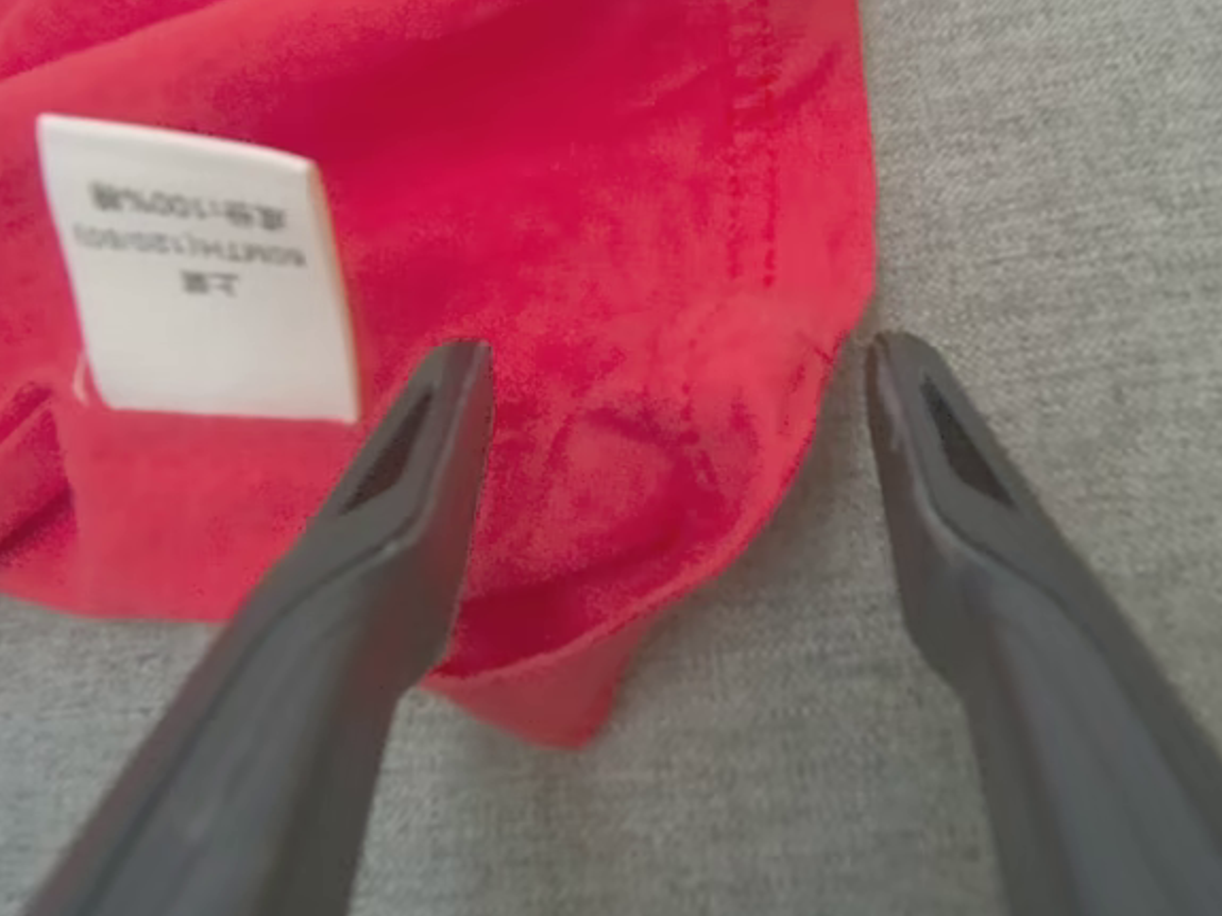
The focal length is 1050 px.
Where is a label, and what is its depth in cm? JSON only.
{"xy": [202, 273], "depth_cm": 10.1}
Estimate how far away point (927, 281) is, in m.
0.12
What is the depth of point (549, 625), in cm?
10.6
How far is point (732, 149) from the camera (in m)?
0.12
